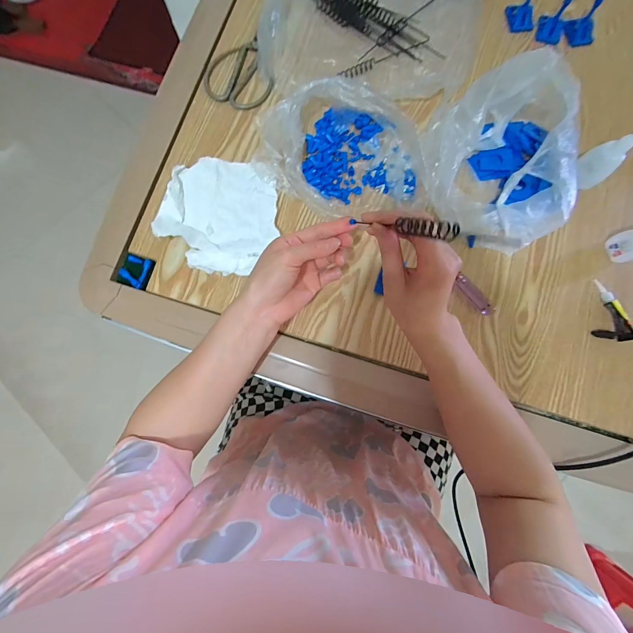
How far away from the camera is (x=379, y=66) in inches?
18.03

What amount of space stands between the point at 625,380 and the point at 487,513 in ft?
0.793

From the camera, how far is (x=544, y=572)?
236 millimetres

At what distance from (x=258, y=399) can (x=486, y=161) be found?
515 millimetres

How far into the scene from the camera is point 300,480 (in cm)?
36.6

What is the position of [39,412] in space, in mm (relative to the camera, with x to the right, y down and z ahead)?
(-1002, 345, 1134)

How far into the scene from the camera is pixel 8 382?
4.015 ft

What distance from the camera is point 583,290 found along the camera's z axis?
15.75 inches

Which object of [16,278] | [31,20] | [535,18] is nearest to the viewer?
[535,18]

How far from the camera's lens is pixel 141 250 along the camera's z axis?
41.1 cm

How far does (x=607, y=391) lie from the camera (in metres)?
0.377

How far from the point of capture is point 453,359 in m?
0.298

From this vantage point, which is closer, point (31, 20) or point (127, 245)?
point (127, 245)

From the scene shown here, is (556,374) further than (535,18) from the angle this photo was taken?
No

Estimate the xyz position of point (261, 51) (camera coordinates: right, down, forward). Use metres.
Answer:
(-0.078, -0.377, 0.447)

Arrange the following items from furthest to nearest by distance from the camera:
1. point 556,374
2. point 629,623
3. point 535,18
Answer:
point 629,623 → point 535,18 → point 556,374

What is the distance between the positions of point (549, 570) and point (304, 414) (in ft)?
1.221

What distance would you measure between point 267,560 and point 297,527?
1.70 inches

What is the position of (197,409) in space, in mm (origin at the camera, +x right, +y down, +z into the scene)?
(-128, 100, 338)

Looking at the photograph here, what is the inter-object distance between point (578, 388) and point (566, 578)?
0.227 m

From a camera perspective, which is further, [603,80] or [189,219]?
[603,80]

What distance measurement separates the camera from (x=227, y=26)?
1.576ft

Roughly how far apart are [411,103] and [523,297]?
31.3 cm
